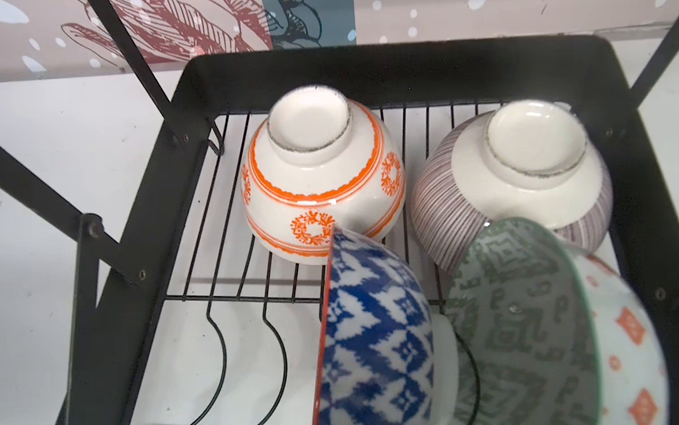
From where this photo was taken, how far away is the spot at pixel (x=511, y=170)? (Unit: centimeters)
I'd estimate 18.9 cm.

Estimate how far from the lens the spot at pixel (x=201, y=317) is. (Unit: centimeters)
Its depth is about 25.4 cm.

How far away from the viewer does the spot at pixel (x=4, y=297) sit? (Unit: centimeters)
Estimated at 28.0 cm.

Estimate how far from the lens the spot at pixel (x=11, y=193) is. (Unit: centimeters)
I'd say 14.0 cm.

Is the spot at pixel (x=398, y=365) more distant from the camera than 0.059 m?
yes

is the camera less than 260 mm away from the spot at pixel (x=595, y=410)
yes

